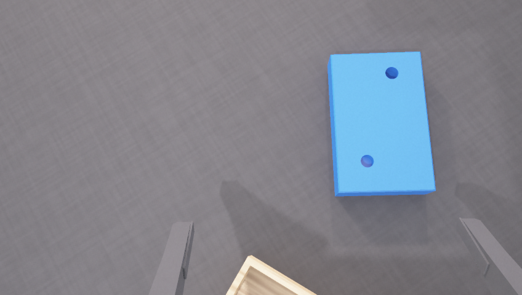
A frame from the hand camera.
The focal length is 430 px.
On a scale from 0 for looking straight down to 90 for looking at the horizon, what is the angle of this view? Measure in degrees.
13°

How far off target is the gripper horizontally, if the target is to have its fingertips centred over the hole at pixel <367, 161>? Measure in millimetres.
34 mm

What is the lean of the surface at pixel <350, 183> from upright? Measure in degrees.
90°

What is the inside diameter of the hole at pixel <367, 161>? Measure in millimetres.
5 mm

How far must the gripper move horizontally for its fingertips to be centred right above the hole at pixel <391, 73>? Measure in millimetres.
75 mm

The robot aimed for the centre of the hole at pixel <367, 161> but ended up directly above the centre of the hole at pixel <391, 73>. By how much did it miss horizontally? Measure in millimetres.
42 mm

